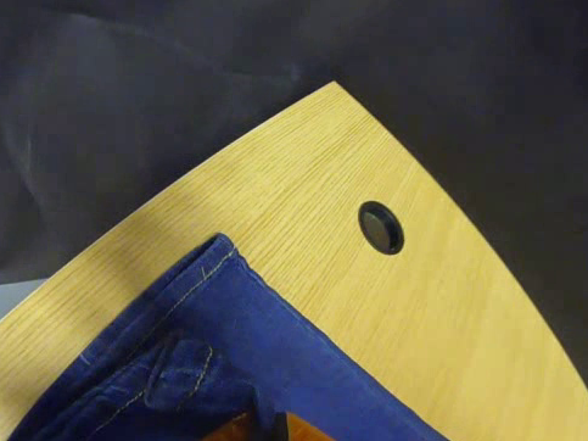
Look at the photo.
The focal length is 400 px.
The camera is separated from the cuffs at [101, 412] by 6.2 inches.
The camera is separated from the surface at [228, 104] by 22.2 inches.
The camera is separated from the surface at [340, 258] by 13.4 inches.
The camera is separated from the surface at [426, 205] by 18.5 inches.
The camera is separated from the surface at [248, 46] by 18.9 inches.
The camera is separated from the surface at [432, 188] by 19.6 inches.
